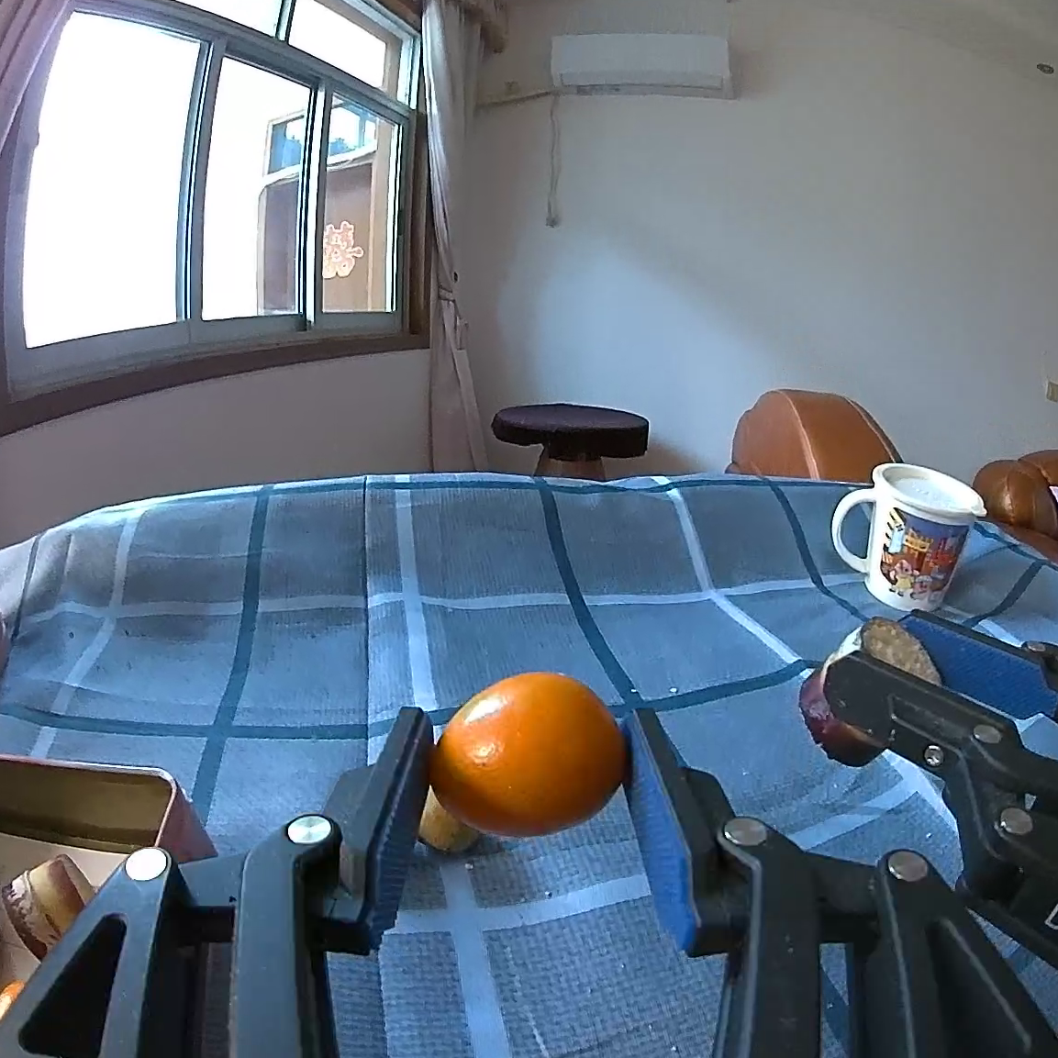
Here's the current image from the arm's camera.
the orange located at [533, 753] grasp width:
0.038 m
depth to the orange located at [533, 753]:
0.100 m
